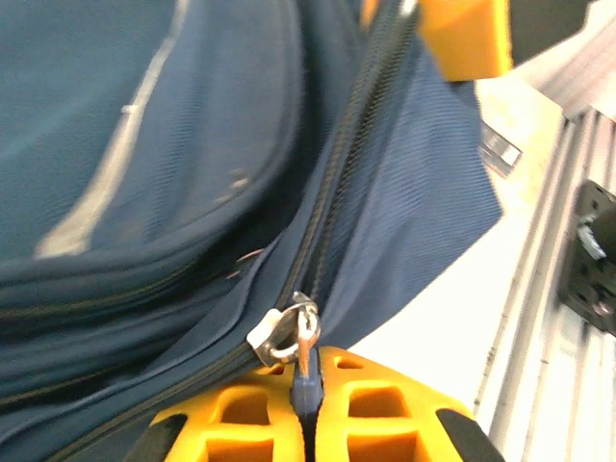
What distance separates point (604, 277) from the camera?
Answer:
35.2 centimetres
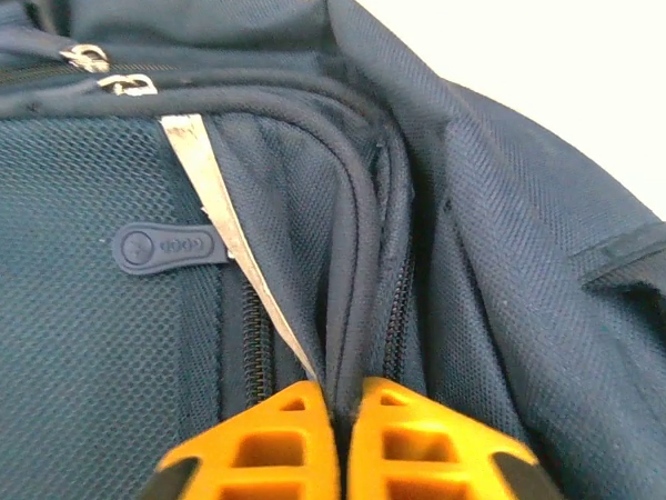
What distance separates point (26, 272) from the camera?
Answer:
11.3 centimetres
